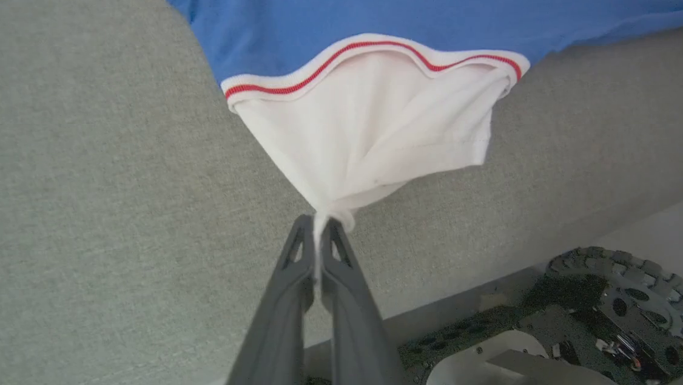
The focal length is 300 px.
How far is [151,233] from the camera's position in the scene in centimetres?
15.0

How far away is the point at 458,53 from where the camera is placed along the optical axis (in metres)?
0.178

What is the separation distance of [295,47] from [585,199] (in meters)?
0.215

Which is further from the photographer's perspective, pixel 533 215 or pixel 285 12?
pixel 533 215

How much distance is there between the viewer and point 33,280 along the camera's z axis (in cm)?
14.1

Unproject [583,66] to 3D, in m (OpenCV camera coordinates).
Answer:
(0.172, -0.090, 0.211)

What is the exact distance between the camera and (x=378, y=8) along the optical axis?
0.175 metres

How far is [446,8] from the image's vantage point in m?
0.185

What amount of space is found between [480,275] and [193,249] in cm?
16.9

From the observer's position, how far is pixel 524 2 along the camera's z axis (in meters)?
0.199

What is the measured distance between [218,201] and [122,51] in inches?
3.94

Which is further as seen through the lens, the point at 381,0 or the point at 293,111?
the point at 381,0

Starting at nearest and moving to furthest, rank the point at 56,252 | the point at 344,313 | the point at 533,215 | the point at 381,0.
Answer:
the point at 344,313
the point at 56,252
the point at 381,0
the point at 533,215

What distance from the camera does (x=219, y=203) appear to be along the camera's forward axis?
0.513ft

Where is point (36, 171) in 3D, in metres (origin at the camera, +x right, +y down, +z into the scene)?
(-0.159, -0.011, 0.143)

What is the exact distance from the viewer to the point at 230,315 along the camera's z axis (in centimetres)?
15.5

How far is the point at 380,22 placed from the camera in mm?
172

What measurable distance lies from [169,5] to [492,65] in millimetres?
192

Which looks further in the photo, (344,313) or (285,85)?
(285,85)

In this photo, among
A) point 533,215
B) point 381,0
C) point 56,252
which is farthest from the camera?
point 533,215

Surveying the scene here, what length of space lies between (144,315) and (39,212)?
0.076 metres

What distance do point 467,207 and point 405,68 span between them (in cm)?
9.3

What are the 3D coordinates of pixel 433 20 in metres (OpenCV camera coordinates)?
(0.056, -0.105, 0.180)
